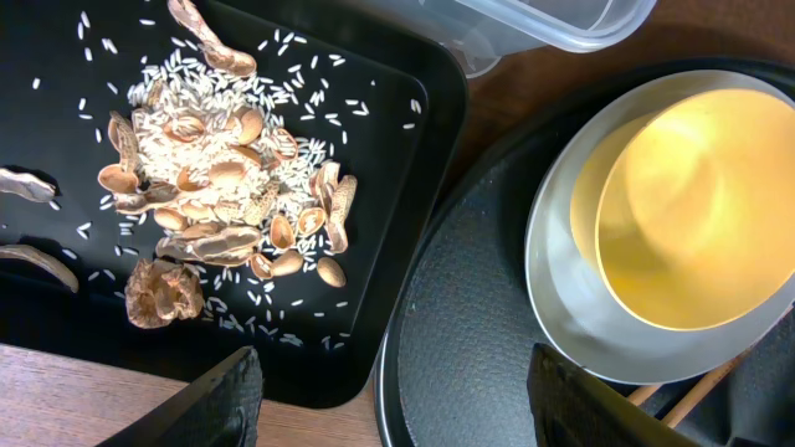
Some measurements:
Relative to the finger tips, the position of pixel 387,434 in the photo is lower.
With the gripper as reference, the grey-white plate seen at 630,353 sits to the right.
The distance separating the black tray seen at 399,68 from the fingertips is 6.3 in.
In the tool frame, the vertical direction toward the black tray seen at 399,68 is up.
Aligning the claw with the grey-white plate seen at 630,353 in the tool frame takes 6.0 in to the right and 4.6 in down.
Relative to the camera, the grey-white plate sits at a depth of 10.3 in.
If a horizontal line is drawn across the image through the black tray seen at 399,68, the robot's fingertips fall below it.
